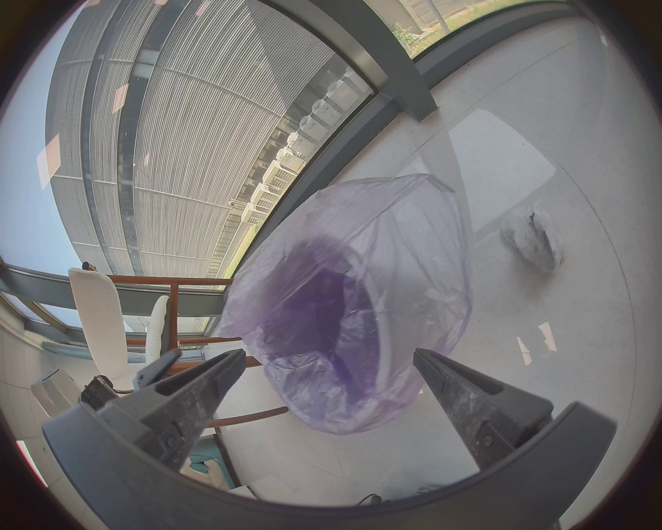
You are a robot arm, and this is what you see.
Camera-to-spot at <483, 251> range? Measure in centimetres. Tell me briefly.
Roughly 24.6 cm from the viewpoint.
Distance of the spot at <483, 335> from camera < 50 cm?
yes
Between the spot at <221, 290> and the spot at <464, 355>, what's closest to the camera? Answer in a sentence.
The spot at <464, 355> is in front.
The spot at <322, 166> vs the spot at <432, 152>, which is nearer the lens? Answer in a sentence.
Pretty sure it's the spot at <432, 152>.
Depth of the spot at <338, 131> from the viewer? Measure in centimetres. Tell me briefly.
45.0 cm from the camera.
